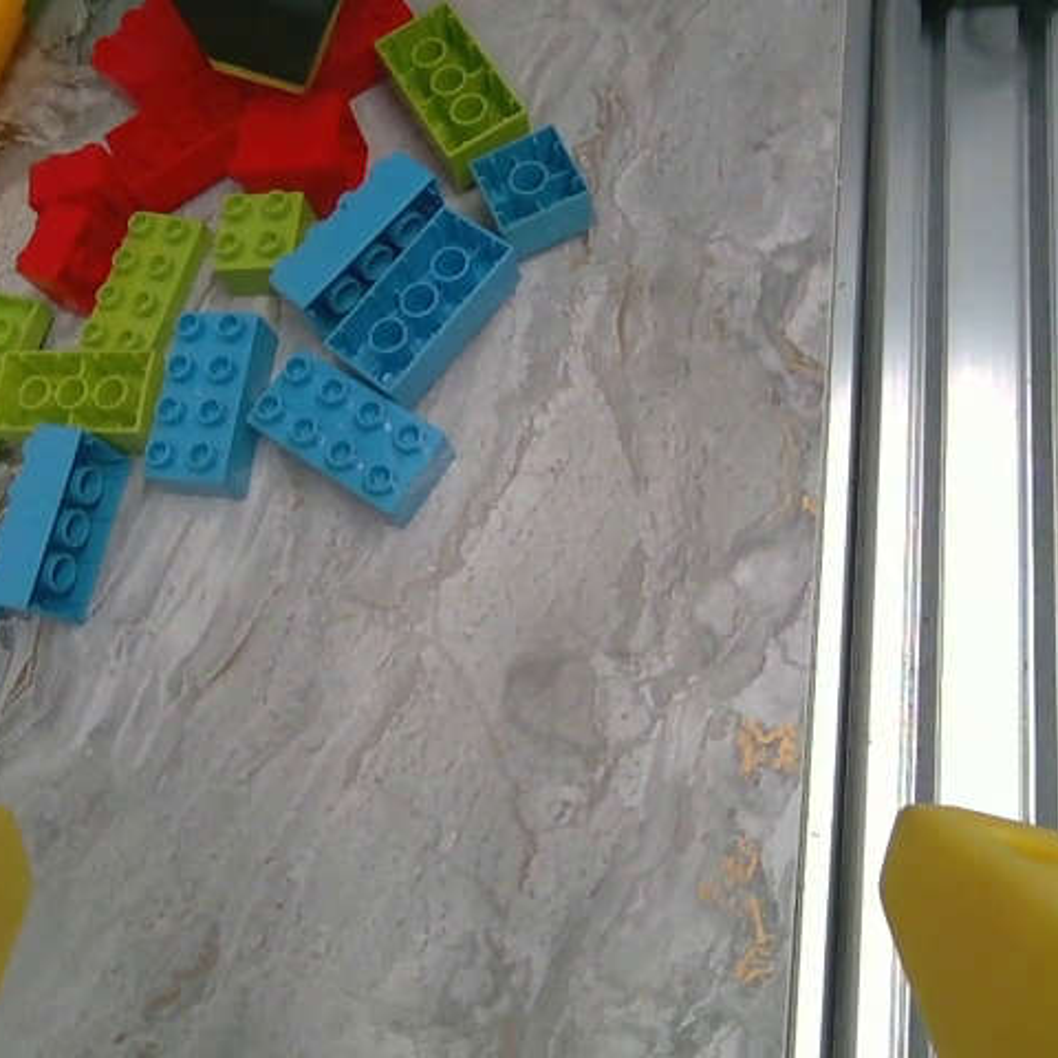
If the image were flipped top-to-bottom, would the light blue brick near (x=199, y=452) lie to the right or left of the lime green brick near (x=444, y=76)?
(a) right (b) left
b
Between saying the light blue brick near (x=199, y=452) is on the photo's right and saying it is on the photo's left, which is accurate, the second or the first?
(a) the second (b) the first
a
